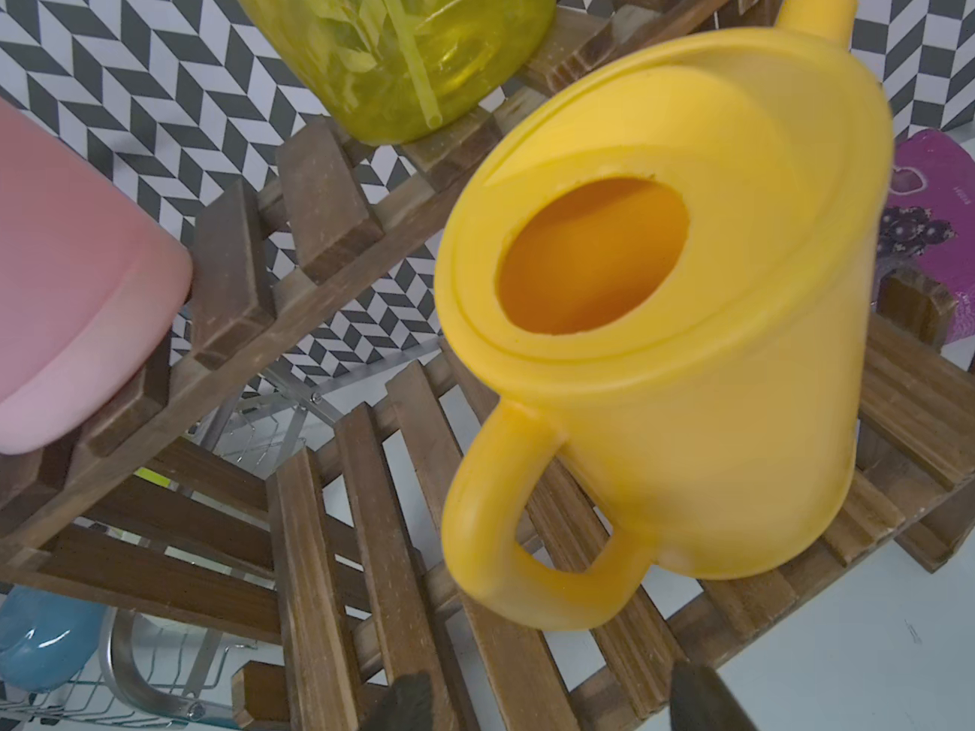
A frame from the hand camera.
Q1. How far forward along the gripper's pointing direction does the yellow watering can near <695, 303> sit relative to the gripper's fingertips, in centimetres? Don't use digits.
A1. Two centimetres

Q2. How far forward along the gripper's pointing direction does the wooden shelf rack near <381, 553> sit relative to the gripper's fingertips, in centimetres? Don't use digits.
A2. Twelve centimetres

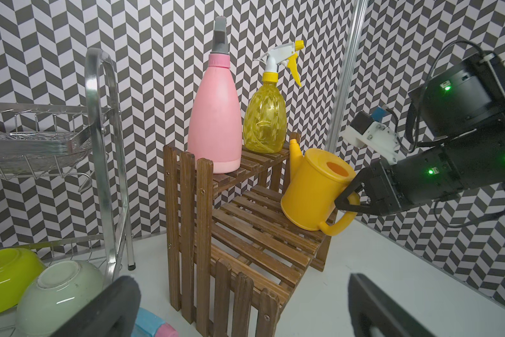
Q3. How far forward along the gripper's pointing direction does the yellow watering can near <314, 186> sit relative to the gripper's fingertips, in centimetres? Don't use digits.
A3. Twenty-four centimetres

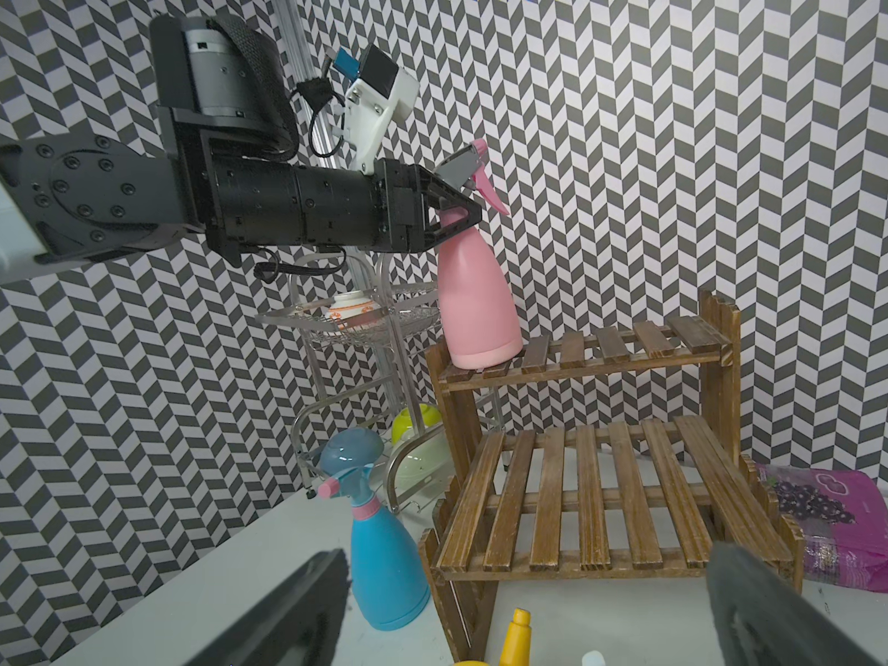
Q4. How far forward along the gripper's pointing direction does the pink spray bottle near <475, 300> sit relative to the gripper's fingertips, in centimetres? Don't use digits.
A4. Twenty-nine centimetres

